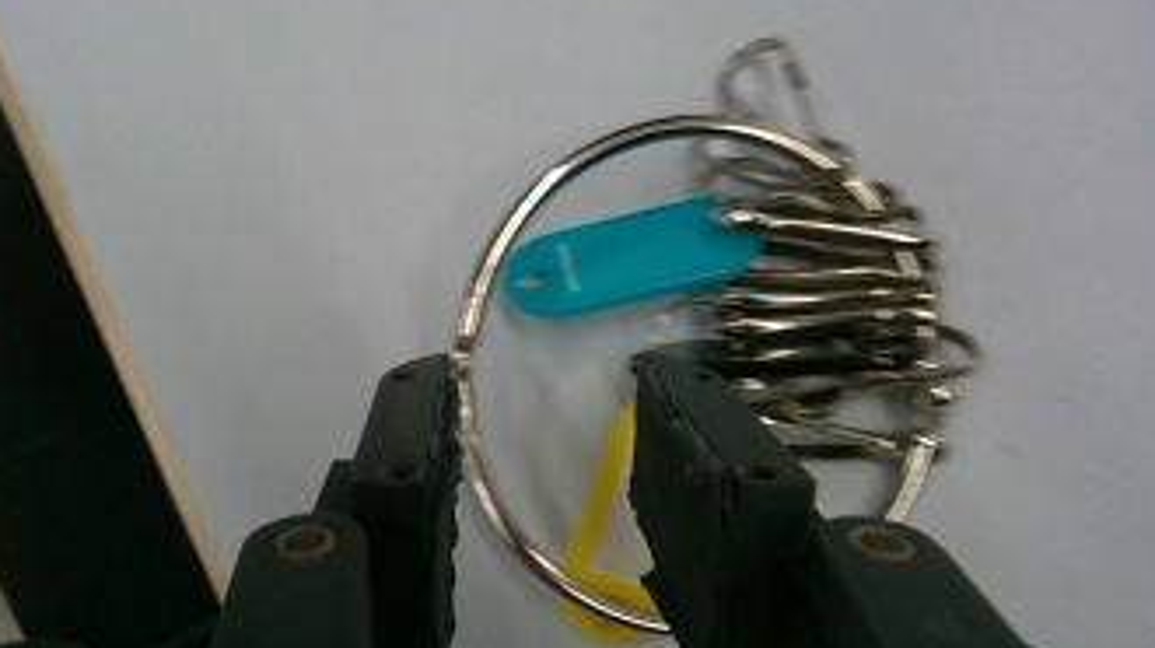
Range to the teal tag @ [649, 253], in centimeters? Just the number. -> 14.2
